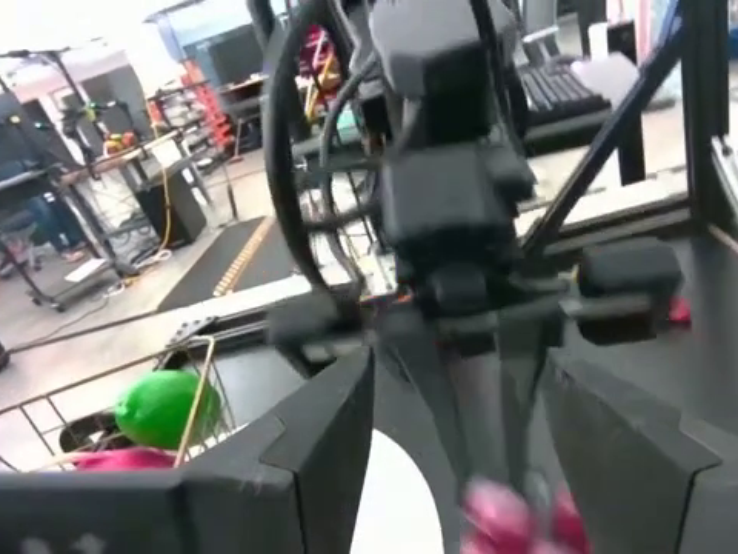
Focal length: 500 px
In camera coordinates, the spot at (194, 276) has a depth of 3533mm.
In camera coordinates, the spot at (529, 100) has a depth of 993mm.
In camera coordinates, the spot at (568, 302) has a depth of 222mm.
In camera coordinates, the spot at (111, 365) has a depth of 2731mm.
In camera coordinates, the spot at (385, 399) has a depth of 491mm.
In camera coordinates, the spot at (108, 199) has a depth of 4257mm.
